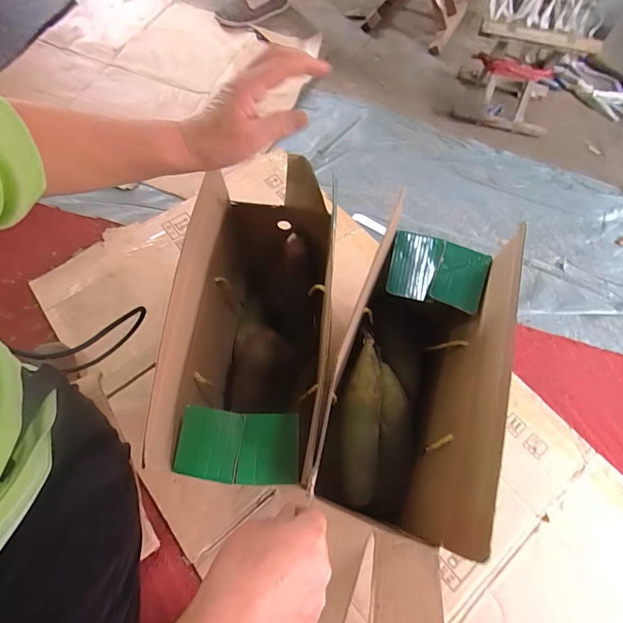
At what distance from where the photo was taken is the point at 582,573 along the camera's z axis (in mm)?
602

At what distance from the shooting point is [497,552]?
0.606 meters

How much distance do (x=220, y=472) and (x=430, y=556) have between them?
22.1 cm

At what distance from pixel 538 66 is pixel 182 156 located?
39.59 inches

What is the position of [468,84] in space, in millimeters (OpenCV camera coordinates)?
(457, -657, 1112)

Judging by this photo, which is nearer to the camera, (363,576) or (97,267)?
(363,576)

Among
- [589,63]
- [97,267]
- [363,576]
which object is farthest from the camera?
[589,63]

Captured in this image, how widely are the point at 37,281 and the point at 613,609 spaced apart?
116.0 centimetres

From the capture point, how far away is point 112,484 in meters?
0.348

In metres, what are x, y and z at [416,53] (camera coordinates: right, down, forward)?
(0.323, -0.795, 1.183)

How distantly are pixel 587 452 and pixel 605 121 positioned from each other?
945 mm

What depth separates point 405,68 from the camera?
114.0 cm

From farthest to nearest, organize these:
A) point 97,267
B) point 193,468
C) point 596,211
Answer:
point 596,211 → point 97,267 → point 193,468

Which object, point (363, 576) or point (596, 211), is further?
point (596, 211)

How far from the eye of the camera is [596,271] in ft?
2.796

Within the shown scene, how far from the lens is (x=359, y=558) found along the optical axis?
362 mm

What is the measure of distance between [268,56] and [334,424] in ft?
1.445

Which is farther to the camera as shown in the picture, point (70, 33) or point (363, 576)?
point (70, 33)

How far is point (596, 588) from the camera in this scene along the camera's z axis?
596mm

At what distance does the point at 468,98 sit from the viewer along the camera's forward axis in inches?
43.86

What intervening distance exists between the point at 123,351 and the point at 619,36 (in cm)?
155.9

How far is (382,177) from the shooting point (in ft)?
3.031

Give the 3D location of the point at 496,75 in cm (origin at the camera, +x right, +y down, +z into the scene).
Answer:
(48.4, -61.8, 100.6)
